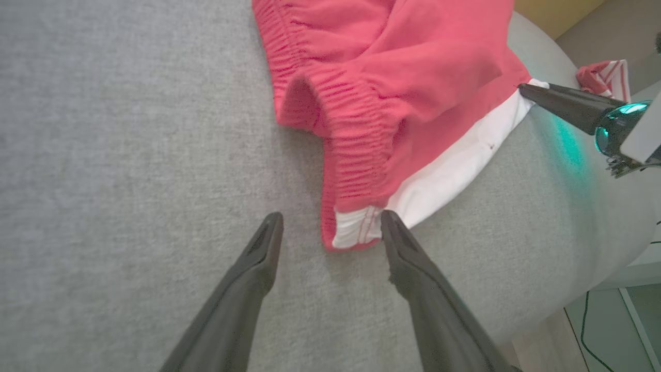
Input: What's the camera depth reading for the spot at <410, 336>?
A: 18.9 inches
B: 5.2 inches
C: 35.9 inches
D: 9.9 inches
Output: B
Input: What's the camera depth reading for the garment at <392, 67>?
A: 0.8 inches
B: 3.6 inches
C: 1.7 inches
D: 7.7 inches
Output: B
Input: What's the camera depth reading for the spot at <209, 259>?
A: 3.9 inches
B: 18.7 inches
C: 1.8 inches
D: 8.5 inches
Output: A
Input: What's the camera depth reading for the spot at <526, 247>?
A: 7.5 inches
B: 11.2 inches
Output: A
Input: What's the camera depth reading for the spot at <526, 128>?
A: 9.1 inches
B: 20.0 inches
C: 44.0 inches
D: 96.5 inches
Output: A
